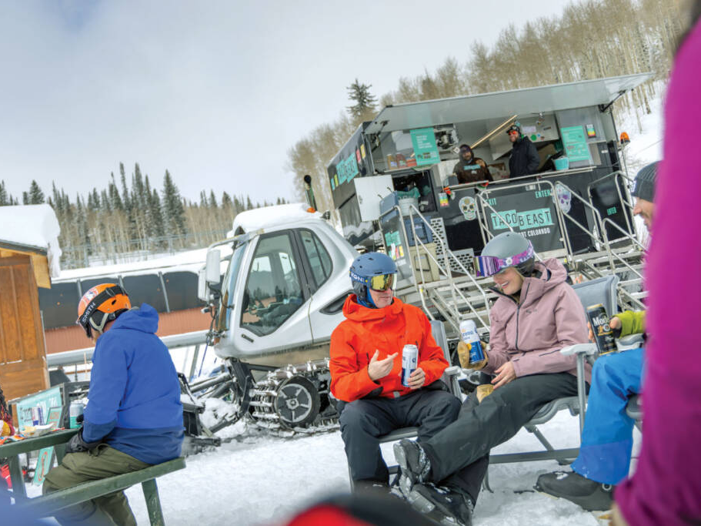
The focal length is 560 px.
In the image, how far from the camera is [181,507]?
394 cm

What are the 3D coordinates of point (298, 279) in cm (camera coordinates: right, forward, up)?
(-58, 628, -19)

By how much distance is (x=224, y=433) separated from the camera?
616 centimetres

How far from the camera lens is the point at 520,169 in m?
8.18

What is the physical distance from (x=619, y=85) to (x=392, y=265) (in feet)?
19.7

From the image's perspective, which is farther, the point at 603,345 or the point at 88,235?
the point at 88,235

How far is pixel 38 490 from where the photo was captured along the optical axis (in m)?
5.06

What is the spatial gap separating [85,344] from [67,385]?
10883mm

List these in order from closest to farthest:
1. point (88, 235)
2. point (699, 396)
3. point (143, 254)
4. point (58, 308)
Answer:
1. point (699, 396)
2. point (58, 308)
3. point (143, 254)
4. point (88, 235)

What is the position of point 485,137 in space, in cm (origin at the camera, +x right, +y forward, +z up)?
(219, 908, 204)

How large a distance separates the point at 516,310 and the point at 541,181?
15.8 feet

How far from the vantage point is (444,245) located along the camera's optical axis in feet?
24.2

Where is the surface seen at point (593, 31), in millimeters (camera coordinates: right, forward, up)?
(15367, 35345, 14643)

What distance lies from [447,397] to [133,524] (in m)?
2.06

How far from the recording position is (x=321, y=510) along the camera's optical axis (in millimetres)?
520

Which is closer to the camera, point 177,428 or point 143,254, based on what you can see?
point 177,428

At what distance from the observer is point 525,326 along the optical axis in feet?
11.1

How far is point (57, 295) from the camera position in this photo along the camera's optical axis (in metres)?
16.1

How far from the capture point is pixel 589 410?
2.56 meters

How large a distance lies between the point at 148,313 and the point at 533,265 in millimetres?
2398

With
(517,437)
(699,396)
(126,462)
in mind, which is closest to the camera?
(699,396)

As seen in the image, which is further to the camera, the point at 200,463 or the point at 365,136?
the point at 365,136

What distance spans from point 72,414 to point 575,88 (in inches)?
285
